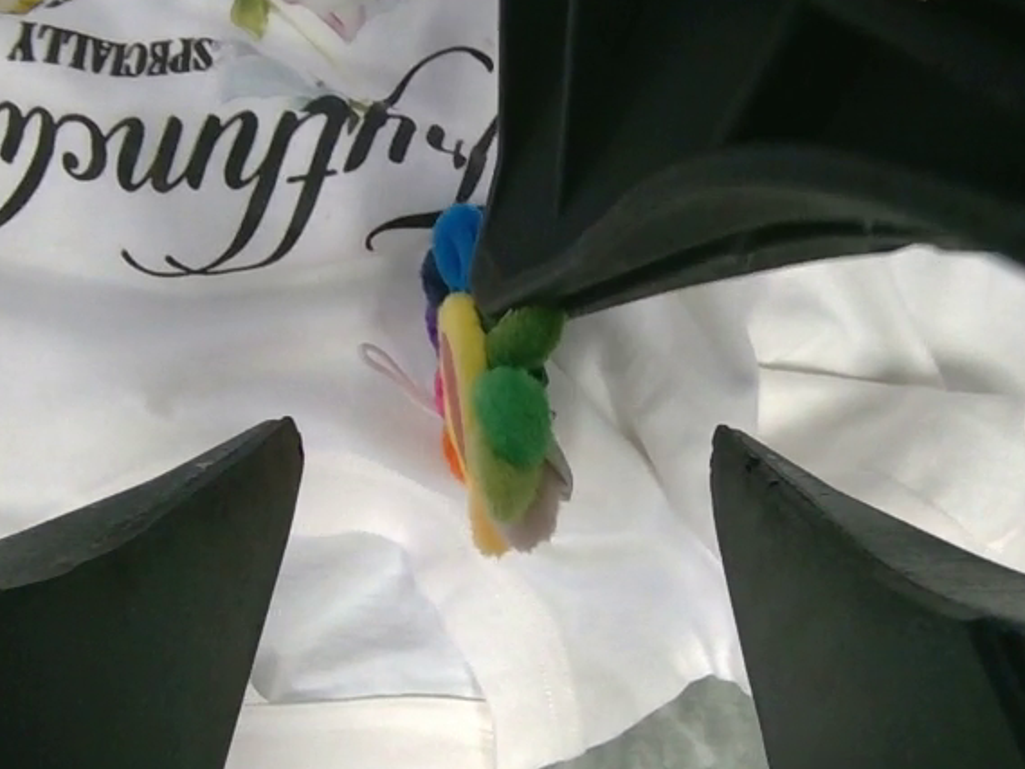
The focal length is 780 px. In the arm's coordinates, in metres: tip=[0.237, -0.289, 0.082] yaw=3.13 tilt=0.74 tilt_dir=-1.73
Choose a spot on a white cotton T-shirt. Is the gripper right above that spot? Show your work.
White cotton T-shirt: pixel (119, 108)
Spot straight below the gripper: (502, 443)
Error right in the picture ~ -0.082 m
Error up in the picture ~ 0.066 m
Picture right, in the arm's axes = (cos(yaw), sin(yaw)) = (cos(3.13), sin(3.13)) = (-1.000, 0.012)
Picture up, in the arm's axes = (-sin(yaw), cos(yaw)) = (-0.012, -1.000)
Move = error right * picture right + error up * picture up = -0.082 * (-1.000, 0.012) + 0.066 * (-0.012, -1.000) = (0.081, -0.067) m
Goal = tip + move = (0.237, -0.289) + (0.081, -0.067) = (0.318, -0.356) m
Distance to move = sqrt(0.081**2 + (-0.067)**2) = 0.105 m
Lined up (within 0.02 m)? 0.105 >= 0.02, so no
